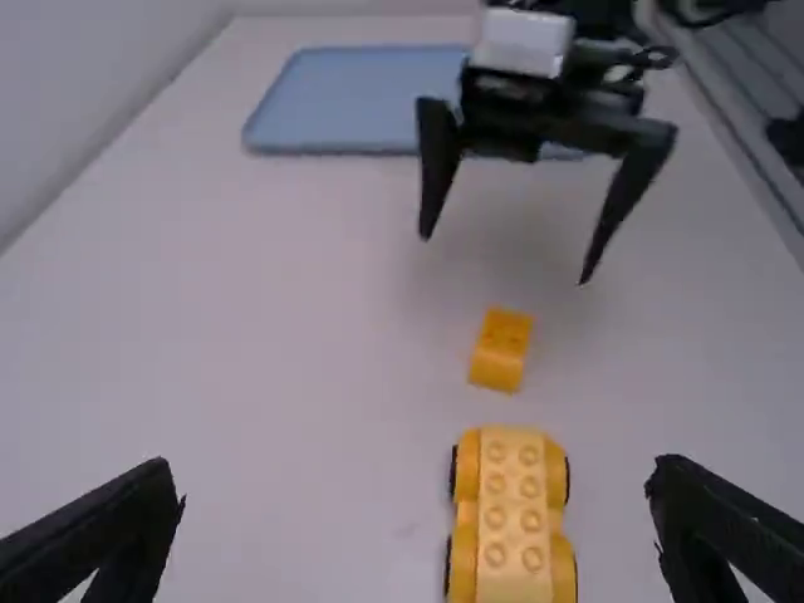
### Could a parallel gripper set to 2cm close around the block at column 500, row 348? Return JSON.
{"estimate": false}

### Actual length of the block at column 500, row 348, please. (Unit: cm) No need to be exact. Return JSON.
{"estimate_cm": 5}

